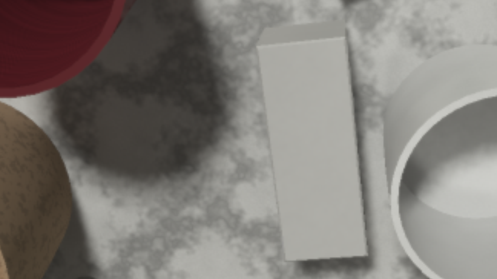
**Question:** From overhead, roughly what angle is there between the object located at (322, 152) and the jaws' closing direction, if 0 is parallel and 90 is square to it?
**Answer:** 82 deg.

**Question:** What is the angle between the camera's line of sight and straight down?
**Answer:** 20 deg.

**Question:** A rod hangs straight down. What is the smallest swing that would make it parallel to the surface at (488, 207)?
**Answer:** 89 deg.

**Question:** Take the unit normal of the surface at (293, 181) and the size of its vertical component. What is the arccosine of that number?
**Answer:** 0 deg.

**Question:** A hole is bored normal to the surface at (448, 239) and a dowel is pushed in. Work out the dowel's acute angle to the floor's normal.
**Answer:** 89 deg.

